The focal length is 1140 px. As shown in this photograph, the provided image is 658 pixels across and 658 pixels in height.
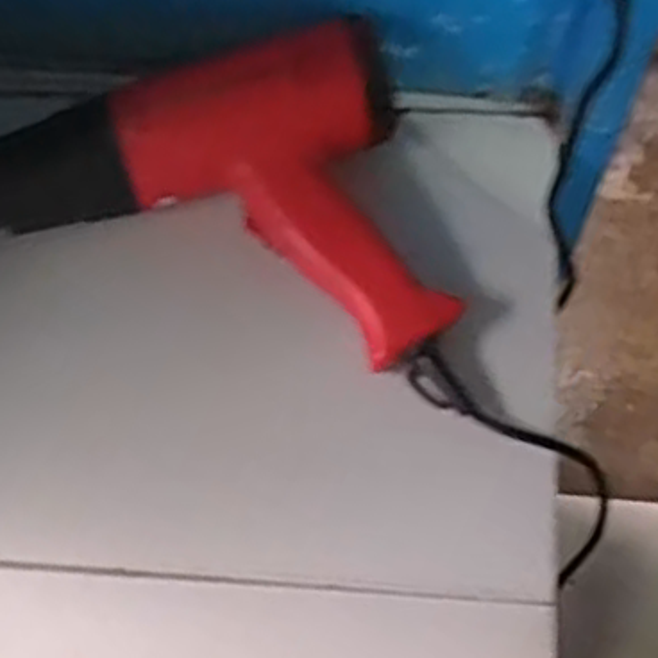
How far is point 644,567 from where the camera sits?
1.43m

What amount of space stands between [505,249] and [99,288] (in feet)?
0.76

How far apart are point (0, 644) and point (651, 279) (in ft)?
4.45

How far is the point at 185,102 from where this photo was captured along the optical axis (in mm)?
613

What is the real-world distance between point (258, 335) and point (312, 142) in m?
0.11

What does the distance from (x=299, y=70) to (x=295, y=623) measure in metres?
0.29

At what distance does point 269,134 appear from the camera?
62.0cm

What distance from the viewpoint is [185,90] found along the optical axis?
61.1cm

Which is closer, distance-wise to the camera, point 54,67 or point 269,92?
point 269,92

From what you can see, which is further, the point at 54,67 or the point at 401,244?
the point at 54,67

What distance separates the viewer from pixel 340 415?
0.63 metres

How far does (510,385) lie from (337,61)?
0.20 meters

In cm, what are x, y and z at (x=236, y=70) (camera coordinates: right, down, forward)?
(-4.8, -13.5, 60.8)

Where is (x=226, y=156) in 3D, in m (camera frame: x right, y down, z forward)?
(-0.056, -0.093, 0.626)

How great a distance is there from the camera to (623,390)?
63.16 inches

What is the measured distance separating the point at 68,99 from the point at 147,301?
0.540 ft

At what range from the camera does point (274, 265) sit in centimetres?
63.3

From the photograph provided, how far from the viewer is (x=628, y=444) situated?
62.09 inches

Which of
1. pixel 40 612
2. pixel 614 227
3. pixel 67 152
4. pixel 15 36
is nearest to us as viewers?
pixel 40 612

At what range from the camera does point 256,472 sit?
622mm

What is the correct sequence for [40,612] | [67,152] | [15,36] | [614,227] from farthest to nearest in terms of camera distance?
[614,227] → [15,36] → [67,152] → [40,612]

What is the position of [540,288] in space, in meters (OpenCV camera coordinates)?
(0.121, -0.023, 0.655)

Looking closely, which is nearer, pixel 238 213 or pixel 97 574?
pixel 97 574
